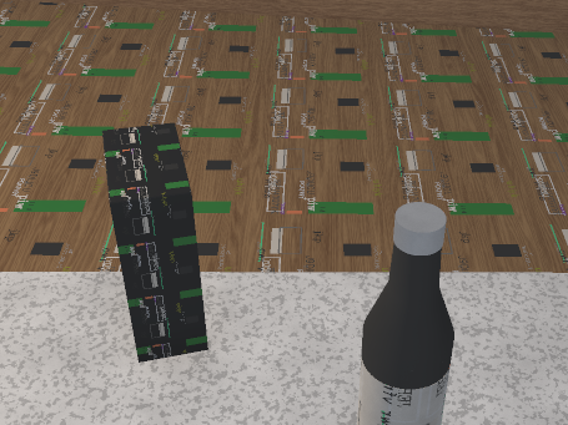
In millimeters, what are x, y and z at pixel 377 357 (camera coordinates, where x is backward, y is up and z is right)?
(-510, -92, 59)

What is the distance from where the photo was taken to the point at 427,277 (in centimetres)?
47.8

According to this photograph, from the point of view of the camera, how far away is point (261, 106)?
8.301 ft

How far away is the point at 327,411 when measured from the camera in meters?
0.647

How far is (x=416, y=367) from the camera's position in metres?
0.502

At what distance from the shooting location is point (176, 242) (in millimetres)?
630

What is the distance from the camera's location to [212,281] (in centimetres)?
77.7

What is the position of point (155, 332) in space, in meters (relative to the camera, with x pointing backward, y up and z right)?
(-0.679, -0.098, -0.105)

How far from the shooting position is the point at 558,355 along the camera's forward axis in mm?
687

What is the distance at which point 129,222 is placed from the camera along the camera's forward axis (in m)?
0.610
